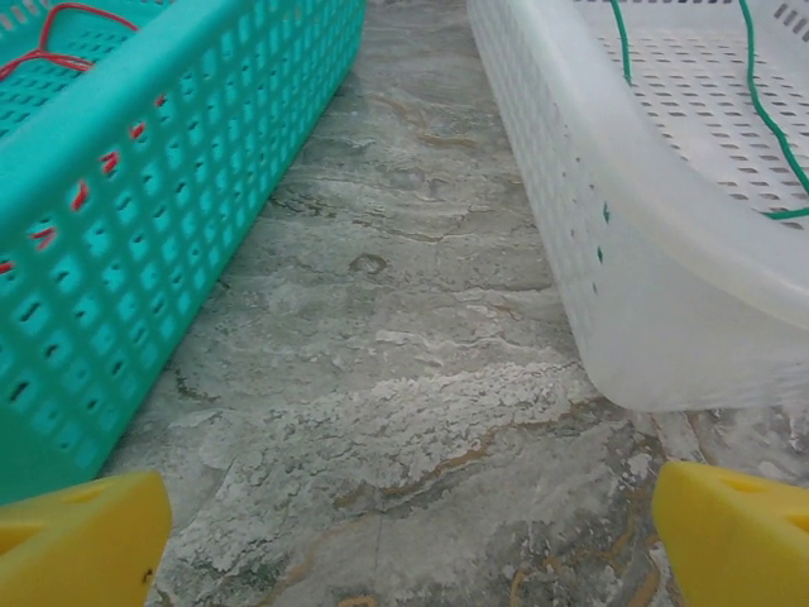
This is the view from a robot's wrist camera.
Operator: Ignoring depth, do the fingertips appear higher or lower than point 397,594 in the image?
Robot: Higher.
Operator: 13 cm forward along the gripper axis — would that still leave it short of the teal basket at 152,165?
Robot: Nope.
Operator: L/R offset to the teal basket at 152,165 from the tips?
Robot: 6 cm left.
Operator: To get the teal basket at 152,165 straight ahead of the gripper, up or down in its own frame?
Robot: Up.
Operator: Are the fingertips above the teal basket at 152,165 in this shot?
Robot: Nope.
